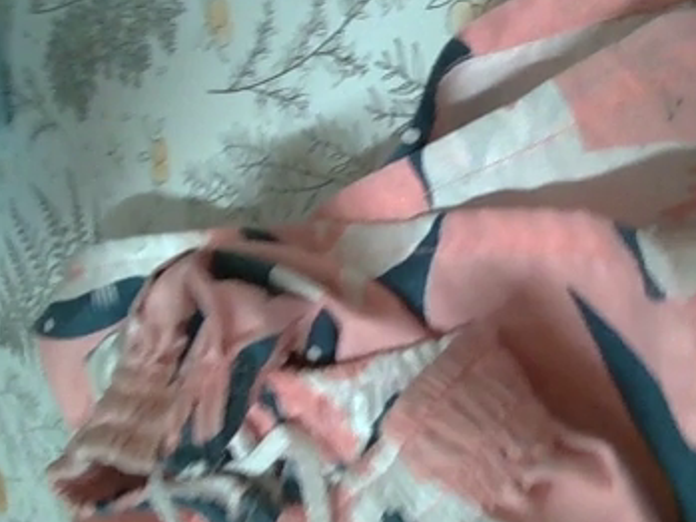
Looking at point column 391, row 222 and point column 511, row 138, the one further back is point column 391, row 222.
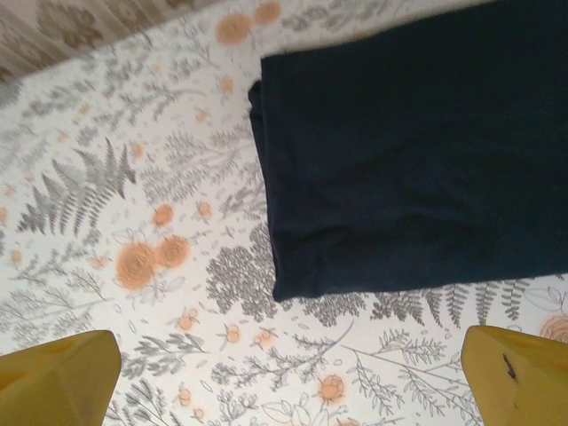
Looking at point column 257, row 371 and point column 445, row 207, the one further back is point column 257, row 371.
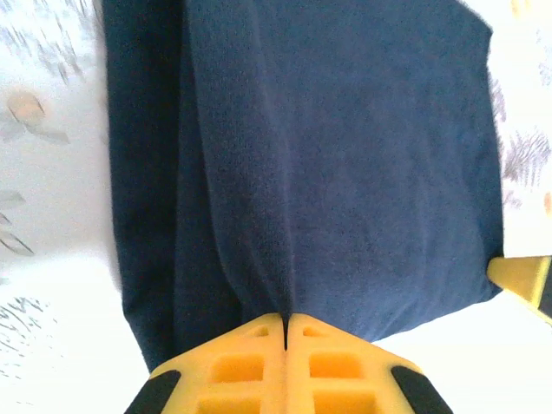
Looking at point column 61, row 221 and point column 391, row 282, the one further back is point column 391, row 282.
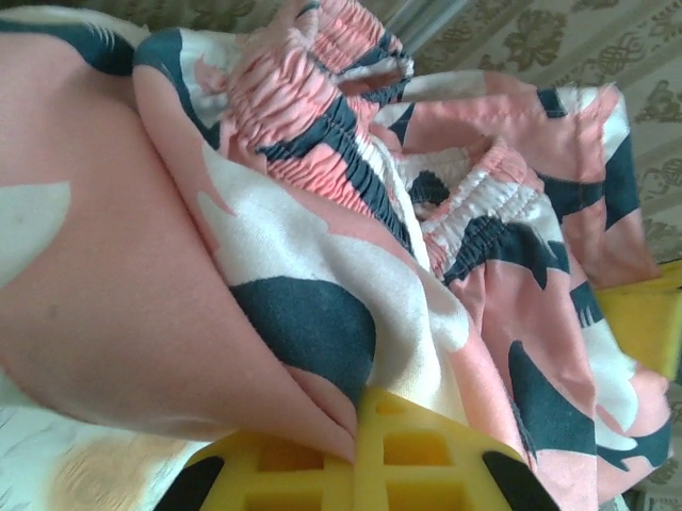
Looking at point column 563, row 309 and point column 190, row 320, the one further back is point column 563, row 309.
